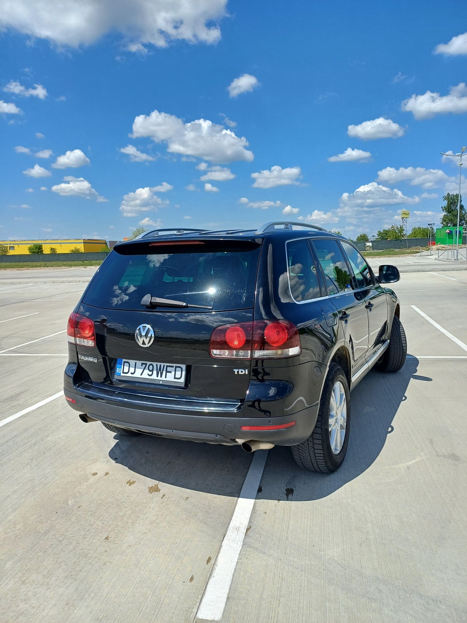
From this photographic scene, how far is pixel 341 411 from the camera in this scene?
3359 mm

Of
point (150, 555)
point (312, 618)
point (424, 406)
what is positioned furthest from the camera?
point (424, 406)

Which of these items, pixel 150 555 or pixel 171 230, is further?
pixel 171 230

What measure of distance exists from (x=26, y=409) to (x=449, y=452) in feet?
13.3

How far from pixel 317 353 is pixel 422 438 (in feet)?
5.12

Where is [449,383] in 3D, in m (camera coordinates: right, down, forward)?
(2.49, 0.84, 5.20)

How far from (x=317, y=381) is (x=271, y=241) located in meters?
0.95

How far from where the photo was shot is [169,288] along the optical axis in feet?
9.56

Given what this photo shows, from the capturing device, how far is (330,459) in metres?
3.09

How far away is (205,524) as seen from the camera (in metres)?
2.66

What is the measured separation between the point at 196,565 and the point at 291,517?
0.66m

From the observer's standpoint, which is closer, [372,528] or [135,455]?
[372,528]

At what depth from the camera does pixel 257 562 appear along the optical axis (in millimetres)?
2330

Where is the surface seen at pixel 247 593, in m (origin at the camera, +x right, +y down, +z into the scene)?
(0.07, 1.33, 2.12)

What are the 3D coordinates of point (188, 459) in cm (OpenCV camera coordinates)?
(-34, 114, 346)

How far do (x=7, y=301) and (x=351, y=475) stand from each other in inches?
640

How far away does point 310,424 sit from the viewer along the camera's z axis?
2.81 m

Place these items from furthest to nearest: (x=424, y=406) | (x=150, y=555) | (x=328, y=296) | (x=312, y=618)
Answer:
(x=424, y=406) > (x=328, y=296) > (x=150, y=555) > (x=312, y=618)

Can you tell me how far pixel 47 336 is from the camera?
9172mm

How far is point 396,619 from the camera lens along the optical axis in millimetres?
1954

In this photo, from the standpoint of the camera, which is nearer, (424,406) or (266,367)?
(266,367)

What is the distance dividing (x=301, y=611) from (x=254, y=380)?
1136 mm

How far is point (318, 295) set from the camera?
326 cm
